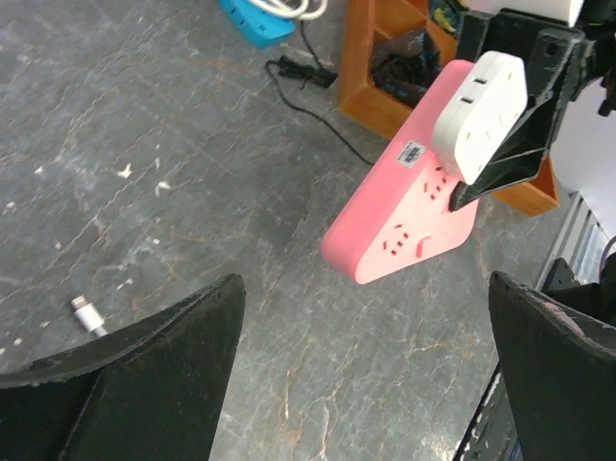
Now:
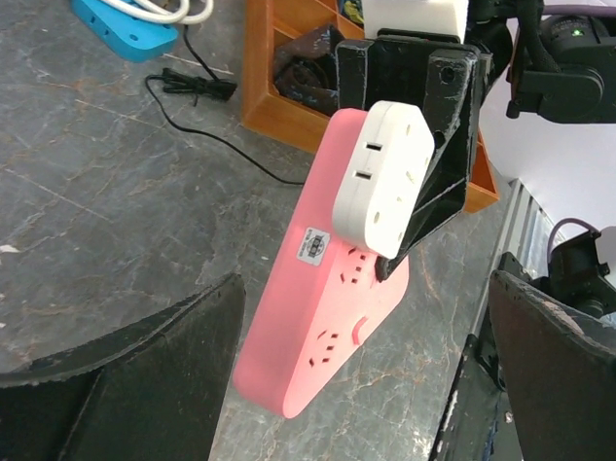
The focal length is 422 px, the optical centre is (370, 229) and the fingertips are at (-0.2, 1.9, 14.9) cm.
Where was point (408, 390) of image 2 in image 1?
[456, 362]
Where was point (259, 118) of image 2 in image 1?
[353, 105]
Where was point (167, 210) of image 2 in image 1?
[275, 173]
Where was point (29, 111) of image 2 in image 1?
[183, 81]
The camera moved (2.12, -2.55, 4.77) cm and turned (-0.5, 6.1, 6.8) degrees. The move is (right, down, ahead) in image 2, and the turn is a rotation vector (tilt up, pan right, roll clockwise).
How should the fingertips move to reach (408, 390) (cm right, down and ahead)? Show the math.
Same point in image 1: (456, 362)
Lens distortion: small
With the camera's turn undone = (456, 362) rotated by (0.5, -6.1, -6.8) degrees = (424, 347)
Parallax in y = 347 − 390 = -43 px
Pixels from centre = 347 − 229 = 118 px
Depth = (focal length × move down − pixels from centre × move ahead) / parallax = (422 × (-2.55) − 118 × 4.77) / (-43) = (-1076.1 − 562.86) / (-43) = -1638.96 / (-43) = 38.1 cm
Right of the camera = (x − centre x) × depth / focal length = (408 − 370) × 38.1 / 422 = 3.4 cm
Down from the camera = (y − centre y) × depth / focal length = (390 − 229) × 38.1 / 422 = 14.5 cm
Offset = (right, down, depth) − fingertips = (3.4, 14.5, 38.1) − (-0.2, 1.9, 14.9) = (3.6, 12.6, 23.2) cm
Would the fingertips close on that exact spot? no
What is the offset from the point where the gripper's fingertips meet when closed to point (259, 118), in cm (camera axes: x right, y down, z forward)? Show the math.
Same point in image 1: (353, 105)
Lens distortion: small
With the camera's turn undone = (353, 105) rotated by (0.5, -6.1, -6.8) degrees = (293, 105)
Parallax in x = 293 − 259 = 34 px
Pixels from centre = 293 − 370 = -77 px
Depth = (focal length × move right − pixels from centre × move ahead) / parallax = (422 × 2.12 − (-77) × 4.77) / 34 = (894.64 − (-367.29)) / 34 = 1261.93 / 34 = 37.1 cm
Right of the camera = (x − centre x) × depth / focal length = (259 − 370) × 37.1 / 422 = -9.8 cm
Down from the camera = (y − centre y) × depth / focal length = (118 − 229) × 37.1 / 422 = -9.8 cm
Offset = (right, down, depth) − fingertips = (-9.8, -9.8, 37.1) − (-0.2, 1.9, 14.9) = (-9.6, -11.7, 22.2) cm
Would the fingertips close on that exact spot? no
